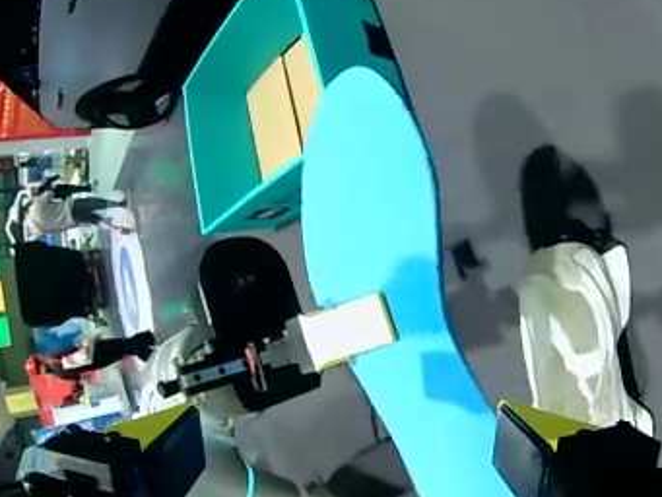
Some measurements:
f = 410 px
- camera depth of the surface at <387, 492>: 23.2 inches
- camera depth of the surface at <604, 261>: 11.7 inches
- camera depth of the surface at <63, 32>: 74.9 inches
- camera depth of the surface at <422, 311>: 6.4 inches
